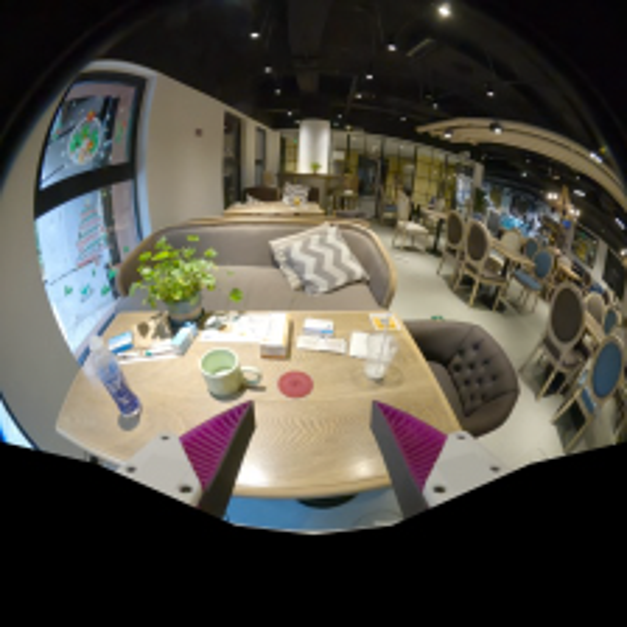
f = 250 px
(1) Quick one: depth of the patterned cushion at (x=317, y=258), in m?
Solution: About 1.472 meters
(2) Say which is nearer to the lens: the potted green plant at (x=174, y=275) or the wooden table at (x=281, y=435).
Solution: The wooden table
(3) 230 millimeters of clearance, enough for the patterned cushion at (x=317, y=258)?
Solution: No
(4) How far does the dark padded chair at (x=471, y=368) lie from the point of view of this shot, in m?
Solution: About 0.893 meters
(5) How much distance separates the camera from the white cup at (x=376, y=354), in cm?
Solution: About 59.5 centimeters
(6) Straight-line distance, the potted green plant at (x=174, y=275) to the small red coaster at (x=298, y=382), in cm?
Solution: About 48.9 centimeters
